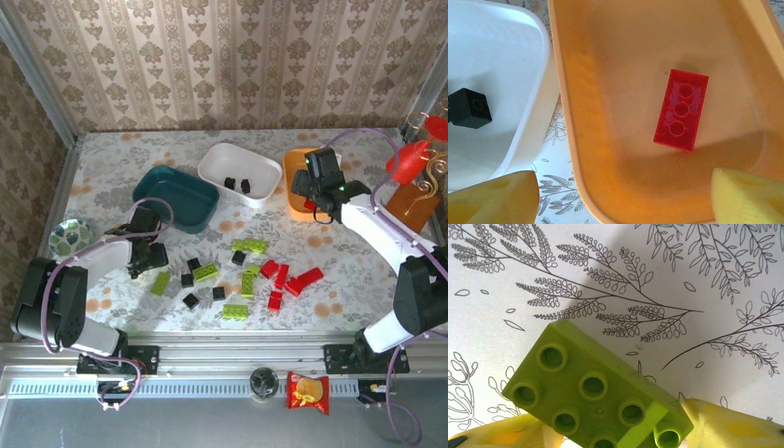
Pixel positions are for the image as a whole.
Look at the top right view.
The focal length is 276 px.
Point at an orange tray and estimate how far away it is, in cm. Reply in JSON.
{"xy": [605, 16], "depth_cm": 29.1}
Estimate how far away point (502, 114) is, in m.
0.284
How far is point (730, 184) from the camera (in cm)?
7.8
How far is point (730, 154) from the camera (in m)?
0.228
